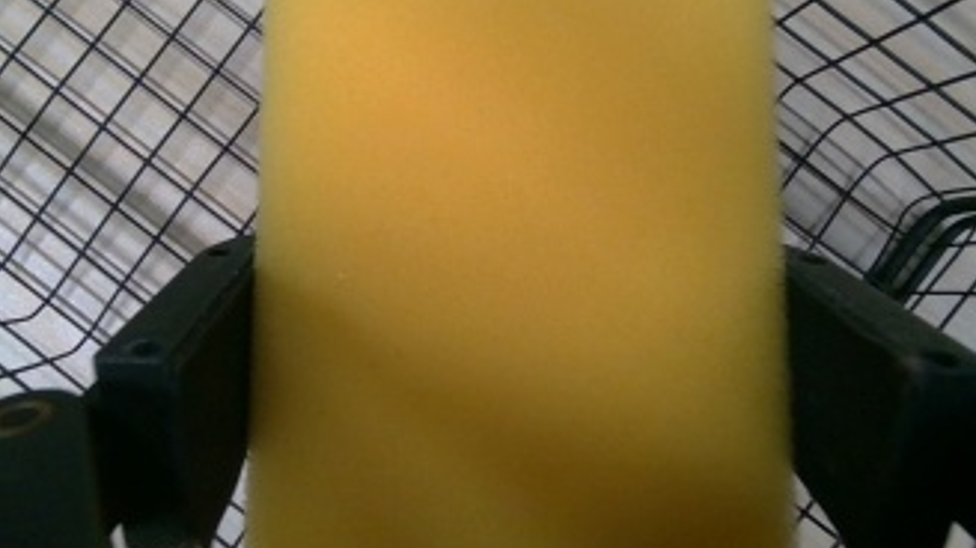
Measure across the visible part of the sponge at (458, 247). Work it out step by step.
Physical size: about 6.4 cm
Opposite edges: (257, 247), (778, 247)
Size in the image = 778 - 257 = 521 px
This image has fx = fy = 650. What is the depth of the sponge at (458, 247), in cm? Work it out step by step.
Distance = focal length * physical size / size in the image = 650 * 6.4 / 521 = 8.0 cm
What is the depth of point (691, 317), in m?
0.08
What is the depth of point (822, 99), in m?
0.14
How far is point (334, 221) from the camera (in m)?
0.08
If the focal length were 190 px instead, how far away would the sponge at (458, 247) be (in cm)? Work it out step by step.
Distance = focal length * physical size / size in the image = 190 * 6.4 / 521 = 2.3 cm
